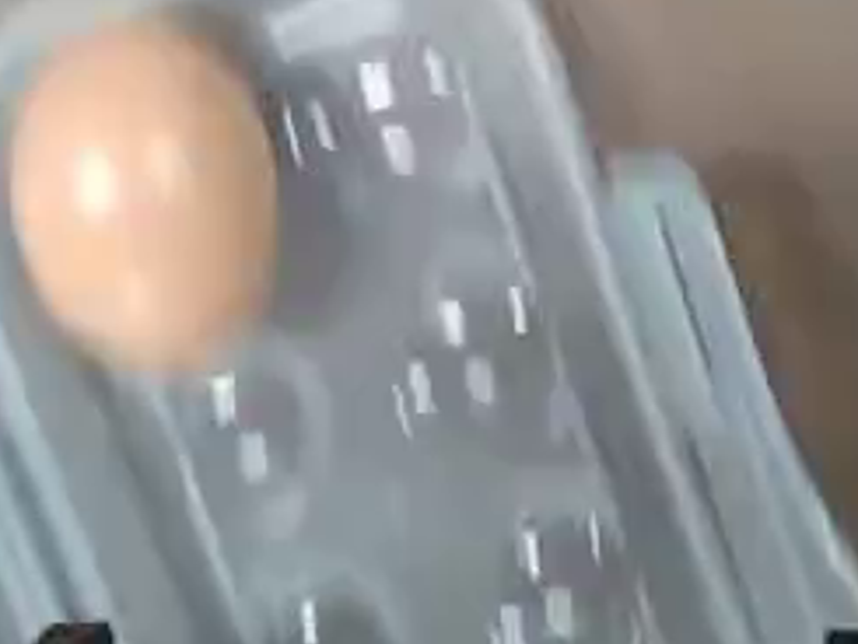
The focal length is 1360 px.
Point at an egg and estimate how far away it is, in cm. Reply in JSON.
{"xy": [141, 194], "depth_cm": 20.9}
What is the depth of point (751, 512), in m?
0.230
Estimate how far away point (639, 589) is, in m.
0.248
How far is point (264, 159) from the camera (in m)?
0.218
